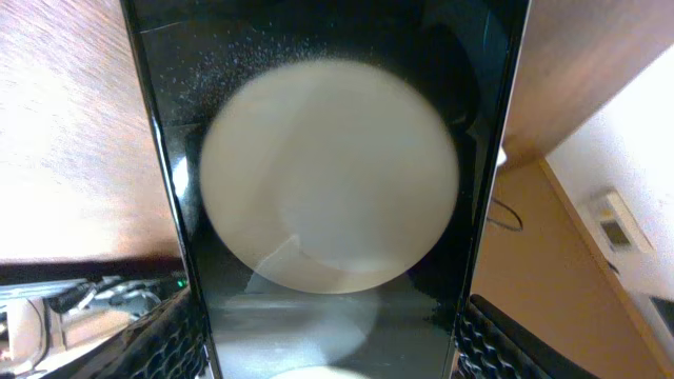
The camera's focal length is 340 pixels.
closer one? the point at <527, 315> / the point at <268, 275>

the point at <268, 275>

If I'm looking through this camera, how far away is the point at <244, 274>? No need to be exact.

approximately 88 millimetres

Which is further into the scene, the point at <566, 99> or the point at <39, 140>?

the point at <566, 99>

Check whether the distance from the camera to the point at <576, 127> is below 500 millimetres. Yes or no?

no

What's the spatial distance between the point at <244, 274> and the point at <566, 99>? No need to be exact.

approximately 534 millimetres

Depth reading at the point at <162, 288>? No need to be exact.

approximately 522 millimetres

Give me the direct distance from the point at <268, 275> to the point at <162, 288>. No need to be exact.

approximately 517 millimetres

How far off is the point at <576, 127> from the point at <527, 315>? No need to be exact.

approximately 474 millimetres

